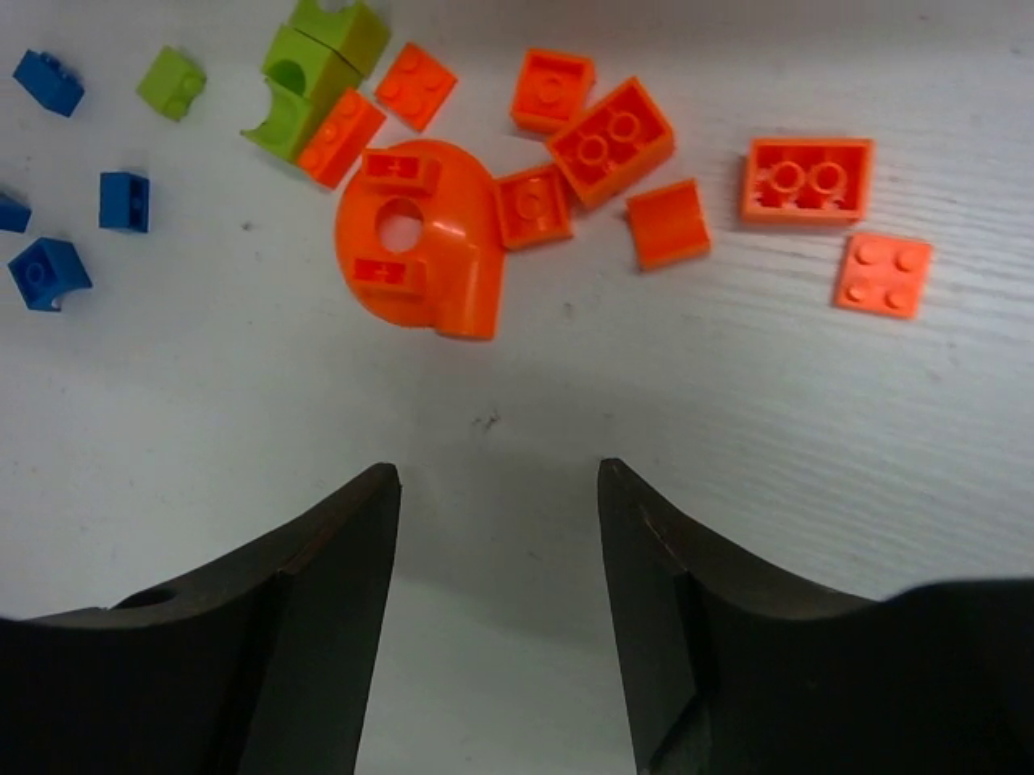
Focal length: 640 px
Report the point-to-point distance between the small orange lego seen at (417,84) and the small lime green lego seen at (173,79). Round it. About 3 in.
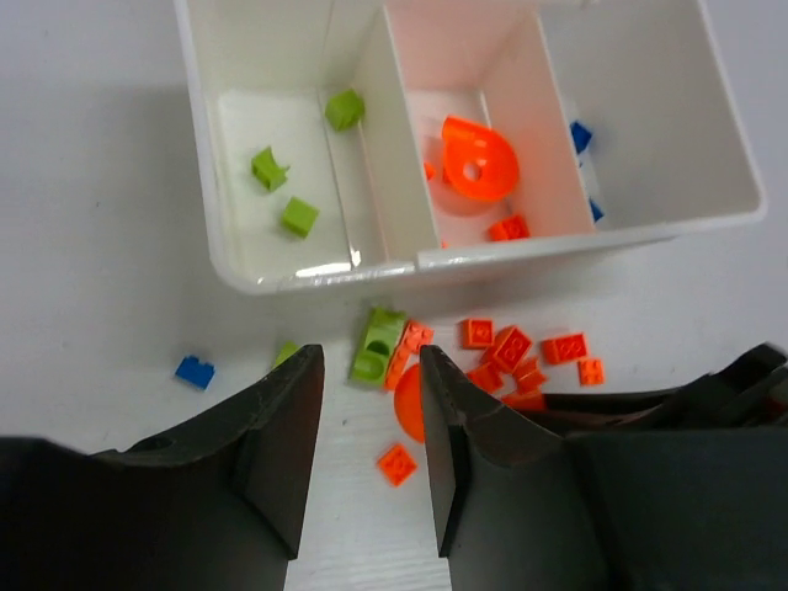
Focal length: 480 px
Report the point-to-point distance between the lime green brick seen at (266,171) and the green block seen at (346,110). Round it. About 2 in.
